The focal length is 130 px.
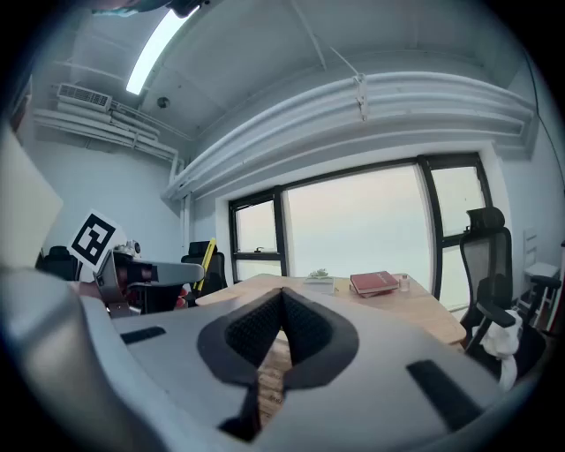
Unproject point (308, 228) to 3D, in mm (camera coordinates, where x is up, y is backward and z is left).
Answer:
(-39, -1504, -295)

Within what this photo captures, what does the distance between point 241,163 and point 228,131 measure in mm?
847

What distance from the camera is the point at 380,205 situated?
1146 millimetres

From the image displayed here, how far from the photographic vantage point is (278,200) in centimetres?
160.5

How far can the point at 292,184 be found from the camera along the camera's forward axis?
1567 millimetres

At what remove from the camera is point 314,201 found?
4.866 ft

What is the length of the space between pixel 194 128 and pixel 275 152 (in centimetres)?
195.1

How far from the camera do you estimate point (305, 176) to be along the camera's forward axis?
1.421m

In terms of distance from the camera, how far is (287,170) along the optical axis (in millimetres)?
1290

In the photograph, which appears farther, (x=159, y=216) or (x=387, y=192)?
(x=159, y=216)

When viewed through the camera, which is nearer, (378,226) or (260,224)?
(378,226)

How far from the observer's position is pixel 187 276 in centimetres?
15.6

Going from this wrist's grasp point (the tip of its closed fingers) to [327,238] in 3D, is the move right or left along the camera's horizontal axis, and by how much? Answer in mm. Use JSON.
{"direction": "right", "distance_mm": 496}

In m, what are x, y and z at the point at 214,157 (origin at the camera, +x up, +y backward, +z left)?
(0.678, -1.172, 0.692)

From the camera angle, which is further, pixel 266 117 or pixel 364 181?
pixel 364 181

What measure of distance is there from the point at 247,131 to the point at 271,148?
30.3cm

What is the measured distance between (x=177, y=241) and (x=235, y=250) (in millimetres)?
1146

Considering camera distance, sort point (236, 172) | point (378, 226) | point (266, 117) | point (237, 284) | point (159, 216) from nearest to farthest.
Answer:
point (266, 117) < point (237, 284) < point (378, 226) < point (236, 172) < point (159, 216)

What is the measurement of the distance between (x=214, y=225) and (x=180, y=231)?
0.815 meters

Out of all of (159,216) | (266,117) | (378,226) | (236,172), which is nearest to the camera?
(266,117)

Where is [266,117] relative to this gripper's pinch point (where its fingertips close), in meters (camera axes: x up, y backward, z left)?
(0.841, -0.716, 0.115)

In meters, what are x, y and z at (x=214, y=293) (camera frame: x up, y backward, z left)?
(-0.499, -0.843, 0.492)

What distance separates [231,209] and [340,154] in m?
1.669

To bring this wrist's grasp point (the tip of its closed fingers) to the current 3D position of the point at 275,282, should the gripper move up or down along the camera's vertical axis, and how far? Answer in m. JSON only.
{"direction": "down", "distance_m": 0.436}

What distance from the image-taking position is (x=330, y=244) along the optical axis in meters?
1.378

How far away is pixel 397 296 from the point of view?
20.60 inches

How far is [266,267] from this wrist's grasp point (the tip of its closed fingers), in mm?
1704
